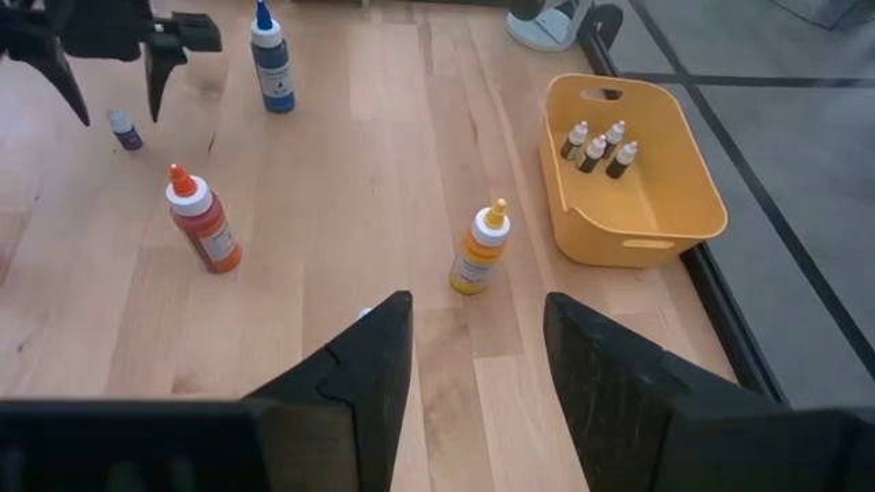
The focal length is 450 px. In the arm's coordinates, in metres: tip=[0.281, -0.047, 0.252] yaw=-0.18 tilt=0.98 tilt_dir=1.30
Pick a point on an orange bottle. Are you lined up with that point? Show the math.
Orange bottle: pixel (196, 205)
Going straight down, the gripper lands at: (404, 474)
Gap right in the image ≈ -0.162 m
Gap up in the image ≈ 0.154 m
Image right, in the arm's axes = (cos(yaw), sin(yaw)) = (cos(-0.18), sin(-0.18)) = (0.984, -0.179)
Image up, in the arm's axes = (-sin(yaw), cos(yaw)) = (0.179, 0.984)
Move = gap right · image right + gap up · image up = -0.162 · (0.984, -0.179) + 0.154 · (0.179, 0.984) = (-0.132, 0.181) m
Goal = tip + move = (0.281, -0.047) + (-0.132, 0.181) = (0.149, 0.134) m
Distance to move = √((-0.132)² + 0.181²) = 0.224 m
Lined up (within 0.02 m)? 0.224 ≥ 0.02, so no
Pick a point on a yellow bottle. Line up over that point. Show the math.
Yellow bottle: pixel (481, 250)
Going straight down, the gripper lands at: (404, 474)
Gap right in the image ≈ 0.047 m
Gap up in the image ≈ 0.147 m
Image right, in the arm's axes = (cos(yaw), sin(yaw)) = (cos(-0.18), sin(-0.18)) = (0.984, -0.179)
Image up, in the arm's axes = (-sin(yaw), cos(yaw)) = (0.179, 0.984)
Move = gap right · image right + gap up · image up = 0.047 · (0.984, -0.179) + 0.147 · (0.179, 0.984) = (0.073, 0.136) m
Goal = tip + move = (0.281, -0.047) + (0.073, 0.136) = (0.354, 0.089) m
Distance to move = √(0.073² + 0.136²) = 0.154 m
Lined up before the move (within 0.02 m)? 0.154 ≥ 0.02, so no
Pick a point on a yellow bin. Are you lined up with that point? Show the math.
Yellow bin: pixel (633, 219)
Going straight down, the gripper lands at: (404, 474)
Gap right in the image ≈ 0.235 m
Gap up in the image ≈ 0.249 m
Image right, in the arm's axes = (cos(yaw), sin(yaw)) = (cos(-0.18), sin(-0.18)) = (0.984, -0.179)
Image up, in the arm's axes = (-sin(yaw), cos(yaw)) = (0.179, 0.984)
Move = gap right · image right + gap up · image up = 0.235 · (0.984, -0.179) + 0.249 · (0.179, 0.984) = (0.276, 0.203) m
Goal = tip + move = (0.281, -0.047) + (0.276, 0.203) = (0.557, 0.156) m
Distance to move = √(0.276² + 0.203²) = 0.343 m
Lined up (within 0.02 m)? 0.343 ≥ 0.02, so no
